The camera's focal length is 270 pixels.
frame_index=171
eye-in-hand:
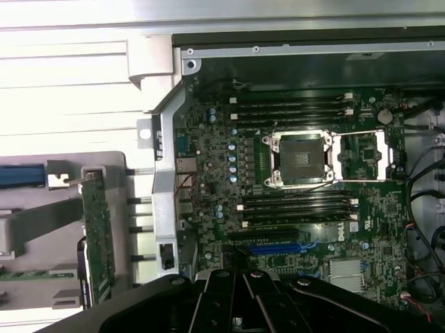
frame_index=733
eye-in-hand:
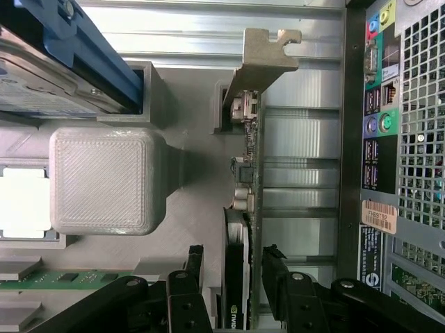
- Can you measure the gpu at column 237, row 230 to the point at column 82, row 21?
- 109 mm.
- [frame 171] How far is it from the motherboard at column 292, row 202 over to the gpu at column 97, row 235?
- 242 mm.
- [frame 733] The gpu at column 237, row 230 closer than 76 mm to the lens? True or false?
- False.
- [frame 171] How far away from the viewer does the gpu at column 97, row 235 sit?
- 313 mm.
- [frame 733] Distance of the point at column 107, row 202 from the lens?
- 69 mm.
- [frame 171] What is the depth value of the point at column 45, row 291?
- 367 mm.
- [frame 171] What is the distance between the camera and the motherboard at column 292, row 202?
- 358 mm.
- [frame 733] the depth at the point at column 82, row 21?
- 93 mm.
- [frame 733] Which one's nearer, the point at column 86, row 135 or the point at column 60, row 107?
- The point at column 86, row 135.
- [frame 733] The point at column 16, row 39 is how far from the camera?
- 71 mm.
